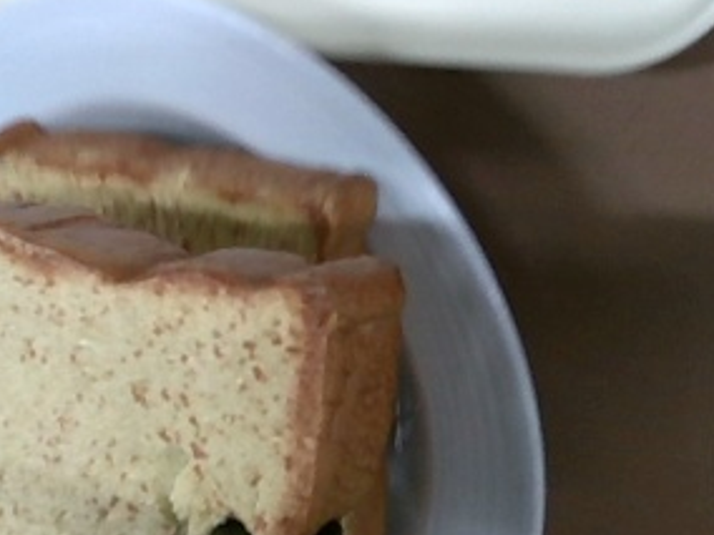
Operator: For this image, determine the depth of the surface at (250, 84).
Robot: Roughly 8.5 in.
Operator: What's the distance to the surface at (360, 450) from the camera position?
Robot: Roughly 6.1 in.
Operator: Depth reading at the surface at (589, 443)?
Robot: Roughly 9.4 in.
